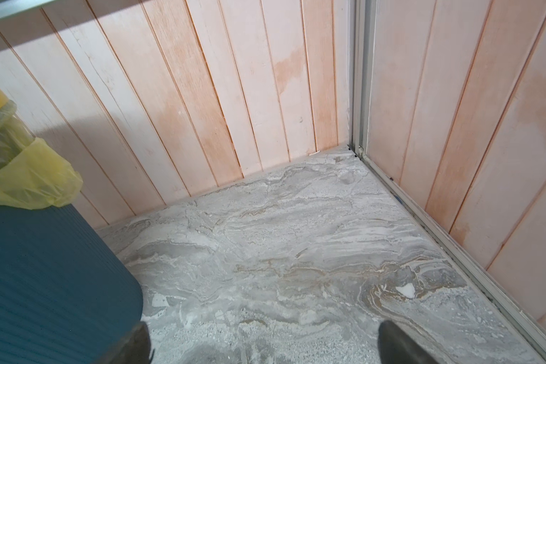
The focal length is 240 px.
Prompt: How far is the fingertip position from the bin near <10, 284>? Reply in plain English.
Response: Estimated at 24.9 cm.

